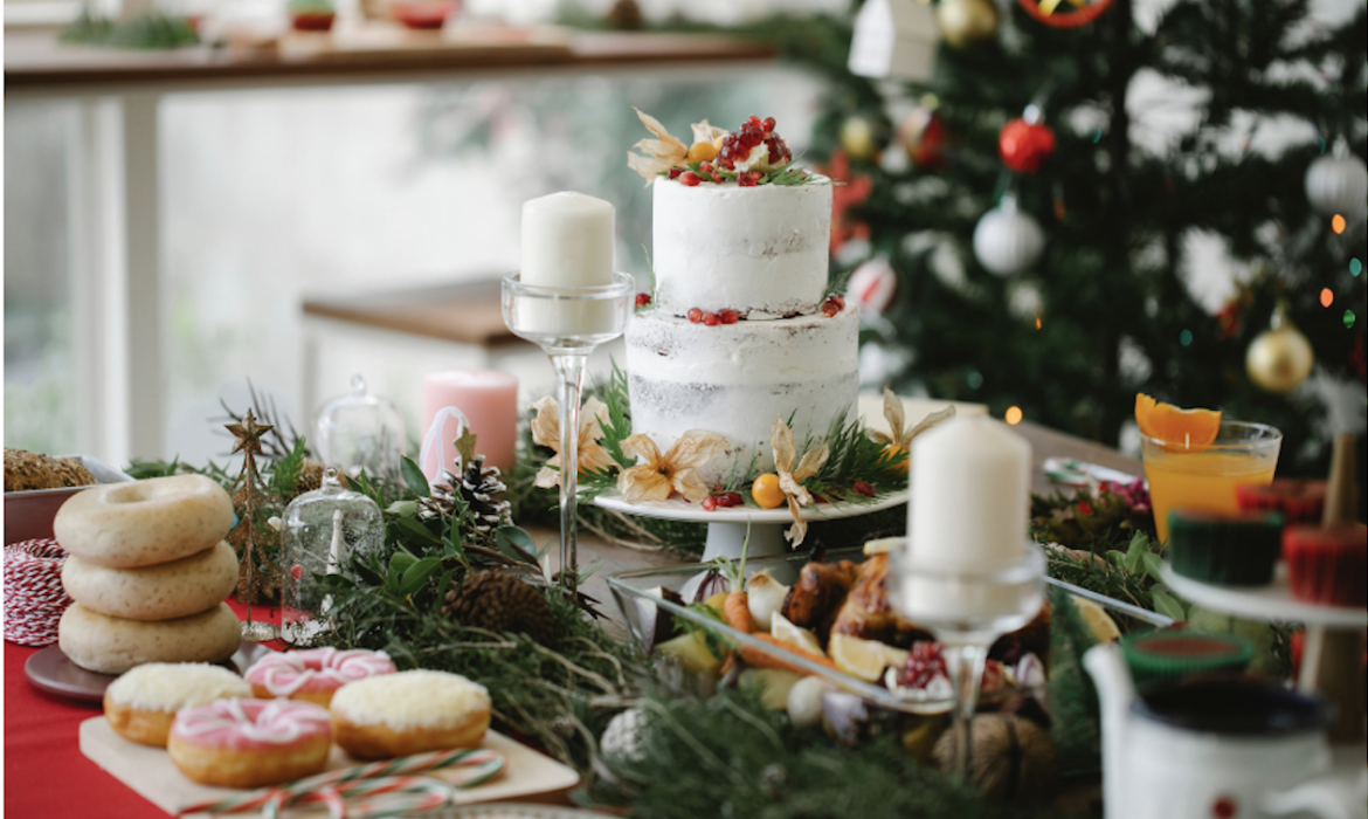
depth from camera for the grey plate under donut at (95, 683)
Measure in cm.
125.5 cm

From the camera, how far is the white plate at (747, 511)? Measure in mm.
1410 mm

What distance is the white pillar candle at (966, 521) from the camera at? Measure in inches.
40.0 in

